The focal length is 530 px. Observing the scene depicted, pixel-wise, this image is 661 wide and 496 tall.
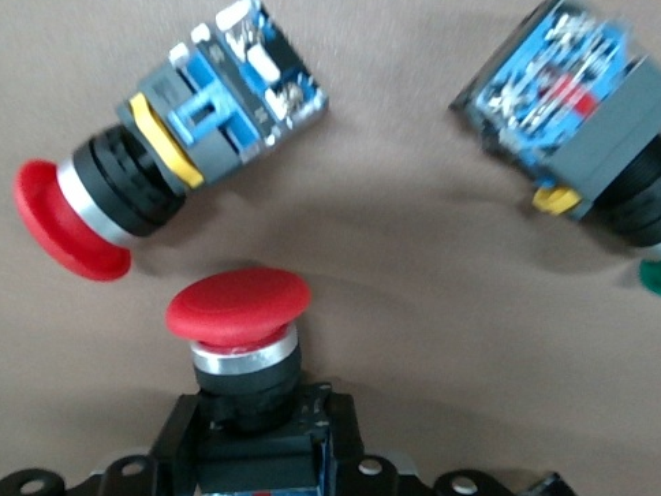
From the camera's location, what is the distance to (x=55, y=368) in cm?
16.9

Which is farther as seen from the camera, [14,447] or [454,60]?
[14,447]

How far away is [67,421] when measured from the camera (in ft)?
0.566

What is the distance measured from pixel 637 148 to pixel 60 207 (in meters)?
0.140

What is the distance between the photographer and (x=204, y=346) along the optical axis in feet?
0.456

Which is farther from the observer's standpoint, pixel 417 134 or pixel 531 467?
pixel 531 467

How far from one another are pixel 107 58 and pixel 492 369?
150 mm

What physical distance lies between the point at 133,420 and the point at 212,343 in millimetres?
59

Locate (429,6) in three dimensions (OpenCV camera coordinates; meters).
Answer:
(0.028, -0.067, 0.146)

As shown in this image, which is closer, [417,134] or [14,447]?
[417,134]

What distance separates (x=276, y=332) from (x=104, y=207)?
54 mm

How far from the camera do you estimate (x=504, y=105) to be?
127 millimetres

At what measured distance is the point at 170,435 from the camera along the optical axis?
13.4 cm

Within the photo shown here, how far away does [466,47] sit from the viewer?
14.9cm

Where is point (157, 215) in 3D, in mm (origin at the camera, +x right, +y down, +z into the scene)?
(-44, -8, 133)

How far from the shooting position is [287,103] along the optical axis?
0.393 ft

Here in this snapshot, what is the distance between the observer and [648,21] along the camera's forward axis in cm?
14.8
